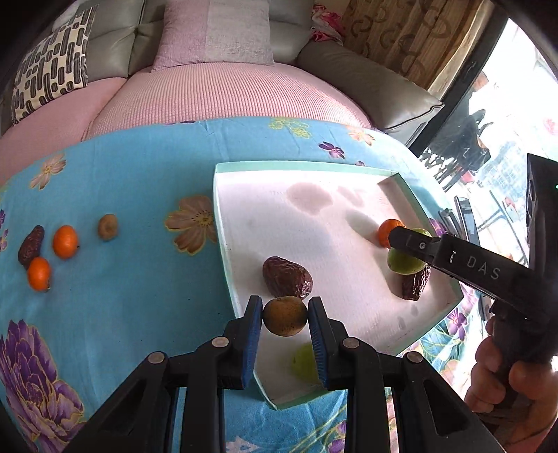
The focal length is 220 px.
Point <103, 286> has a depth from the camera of 0.145 m.
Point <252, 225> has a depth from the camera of 0.217 m.
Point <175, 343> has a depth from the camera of 0.145 m.
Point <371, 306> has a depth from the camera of 0.208 m.
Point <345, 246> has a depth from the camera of 0.237 m.
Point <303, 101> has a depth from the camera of 0.427 m.
